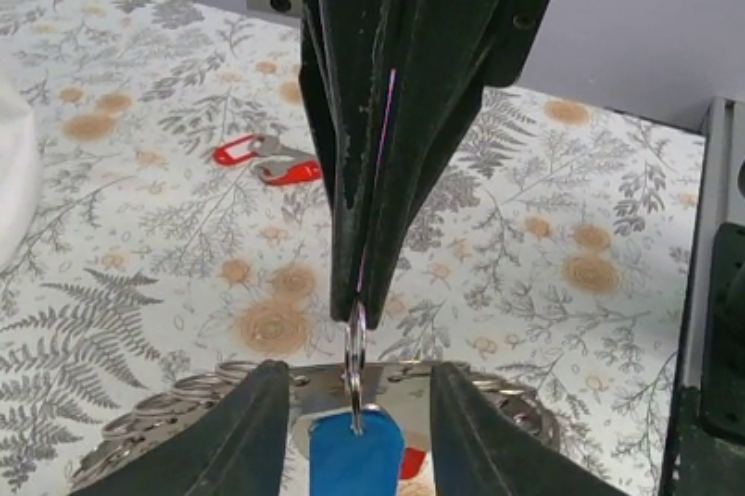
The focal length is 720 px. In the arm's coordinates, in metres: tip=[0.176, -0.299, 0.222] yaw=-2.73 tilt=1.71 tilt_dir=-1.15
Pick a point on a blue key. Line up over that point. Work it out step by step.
Blue key: at (354, 469)
Where the gripper would land: (347, 445)
Gap right in the picture ≈ 0.003 m
Gap up in the picture ≈ -0.001 m
Picture right, in the arm's axes = (cos(yaw), sin(yaw)) = (cos(-2.73), sin(-2.73)) = (-0.916, -0.400)
Picture up, in the arm's axes = (-sin(yaw), cos(yaw)) = (0.400, -0.916)
Move = gap right · picture right + gap up · picture up = 0.003 · (-0.916, -0.400) + (-0.001) · (0.400, -0.916) = (-0.003, 0.000) m
New position = tip + move = (0.176, -0.299) + (-0.003, 0.000) = (0.173, -0.299) m
Distance to move = √((-0.003)² + 0.000²) = 0.003 m
Already lined up (within 0.02 m)? 0.003 < 0.02, so yes
